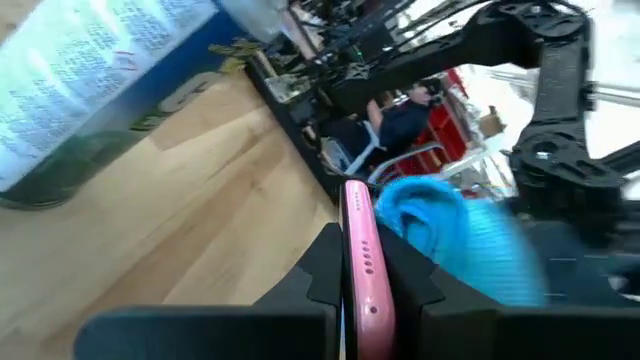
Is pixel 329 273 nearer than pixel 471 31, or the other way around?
pixel 329 273

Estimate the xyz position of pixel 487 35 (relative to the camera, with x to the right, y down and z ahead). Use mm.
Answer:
(218, -194, 423)

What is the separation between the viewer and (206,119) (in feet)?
1.262

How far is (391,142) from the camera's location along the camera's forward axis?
239.2cm

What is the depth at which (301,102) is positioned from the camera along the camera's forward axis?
597mm

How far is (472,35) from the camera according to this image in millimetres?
432

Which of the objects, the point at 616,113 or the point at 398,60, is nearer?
the point at 398,60

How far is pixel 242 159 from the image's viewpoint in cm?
41.3

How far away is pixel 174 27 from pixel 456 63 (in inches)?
17.53

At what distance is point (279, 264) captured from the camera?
368 mm

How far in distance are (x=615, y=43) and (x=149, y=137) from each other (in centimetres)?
326.7

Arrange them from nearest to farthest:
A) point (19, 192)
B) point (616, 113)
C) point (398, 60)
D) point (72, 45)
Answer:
point (72, 45) → point (19, 192) → point (398, 60) → point (616, 113)

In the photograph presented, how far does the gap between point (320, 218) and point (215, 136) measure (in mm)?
237

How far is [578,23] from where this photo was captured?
0.346 metres

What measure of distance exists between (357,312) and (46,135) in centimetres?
15.6

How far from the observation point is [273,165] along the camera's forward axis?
0.488m

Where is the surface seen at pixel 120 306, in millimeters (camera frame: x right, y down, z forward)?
(-121, 75, 193)

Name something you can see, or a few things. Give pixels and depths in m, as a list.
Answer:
- pink phone (362,261): 0.079 m
